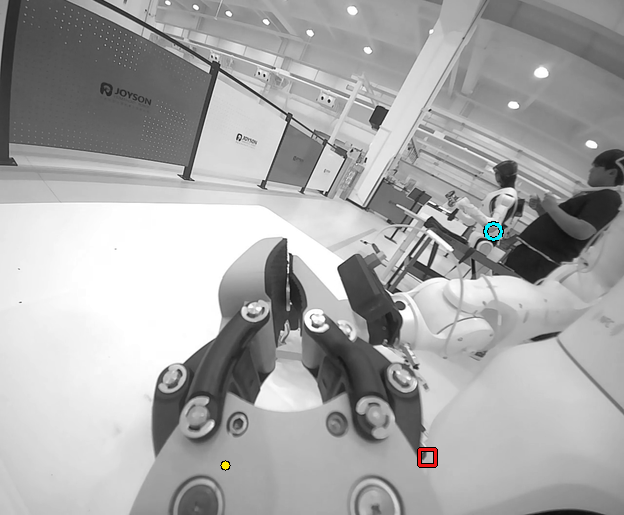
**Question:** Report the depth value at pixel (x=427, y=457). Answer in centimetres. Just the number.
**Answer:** 34.8

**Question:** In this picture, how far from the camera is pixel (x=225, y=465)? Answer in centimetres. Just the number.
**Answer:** 6.0

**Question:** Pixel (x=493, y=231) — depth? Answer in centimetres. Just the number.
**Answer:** 196.0

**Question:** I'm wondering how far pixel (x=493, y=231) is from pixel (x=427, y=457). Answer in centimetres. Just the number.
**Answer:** 228.5

